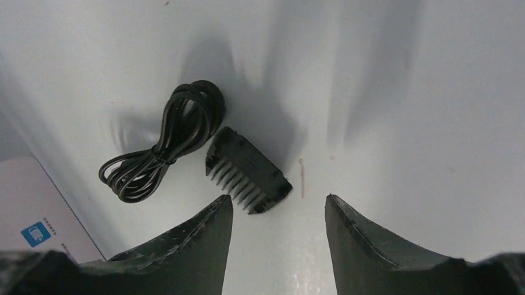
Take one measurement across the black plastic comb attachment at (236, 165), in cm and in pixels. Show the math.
Actual span ≈ 5.0 cm
Edge pixels: (212, 143), (276, 203)
Span in the image = √((276 - 212)² + (203 - 143)²) = 88 px
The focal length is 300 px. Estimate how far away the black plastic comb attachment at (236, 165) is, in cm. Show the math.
Distance = focal length · actual span / span in the image = 300 · 5.0 / 88 = 17.0 cm
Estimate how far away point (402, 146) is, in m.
0.15
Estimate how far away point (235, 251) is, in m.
0.22
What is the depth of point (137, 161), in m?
0.19
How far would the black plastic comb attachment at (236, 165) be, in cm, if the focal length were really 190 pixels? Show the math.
Distance = focal length · actual span / span in the image = 190 · 5.0 / 88 = 10.8 cm
